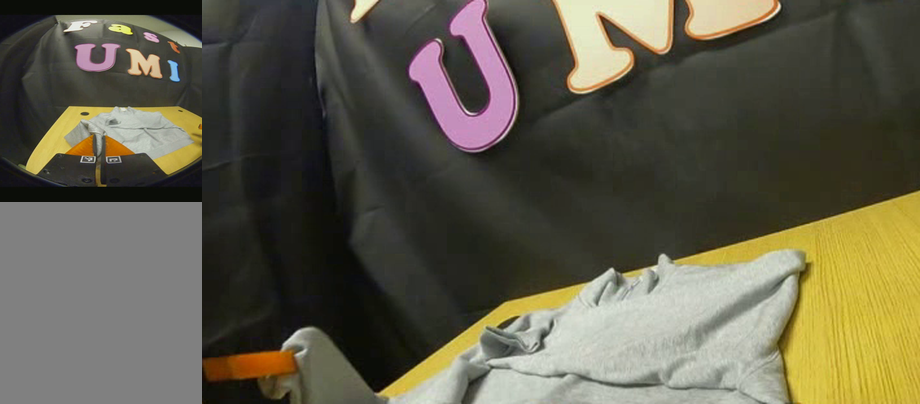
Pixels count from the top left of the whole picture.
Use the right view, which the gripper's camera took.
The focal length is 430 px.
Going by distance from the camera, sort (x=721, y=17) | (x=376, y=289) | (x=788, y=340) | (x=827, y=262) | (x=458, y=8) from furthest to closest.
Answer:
(x=376, y=289), (x=458, y=8), (x=721, y=17), (x=827, y=262), (x=788, y=340)

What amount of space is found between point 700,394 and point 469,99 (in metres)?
0.73

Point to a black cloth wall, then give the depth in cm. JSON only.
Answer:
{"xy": [817, 80], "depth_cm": 50.9}

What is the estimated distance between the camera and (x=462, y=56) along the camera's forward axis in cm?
79.6

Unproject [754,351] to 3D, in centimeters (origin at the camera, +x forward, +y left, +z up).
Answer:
(26.1, -13.6, -12.4)

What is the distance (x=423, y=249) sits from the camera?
39.33 inches

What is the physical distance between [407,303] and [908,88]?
1257mm

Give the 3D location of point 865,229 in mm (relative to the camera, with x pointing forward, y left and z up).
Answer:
(421, -378, -34)

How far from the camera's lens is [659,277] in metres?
0.59

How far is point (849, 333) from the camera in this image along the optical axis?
244 mm

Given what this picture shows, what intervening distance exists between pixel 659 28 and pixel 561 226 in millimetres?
441

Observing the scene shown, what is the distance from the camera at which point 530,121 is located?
0.76 metres

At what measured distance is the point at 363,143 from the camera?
1.02 metres

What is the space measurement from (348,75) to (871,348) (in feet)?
4.10

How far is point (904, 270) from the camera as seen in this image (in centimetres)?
27.8

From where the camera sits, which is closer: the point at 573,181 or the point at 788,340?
the point at 788,340

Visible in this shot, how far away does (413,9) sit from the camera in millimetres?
835

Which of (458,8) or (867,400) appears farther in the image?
(458,8)
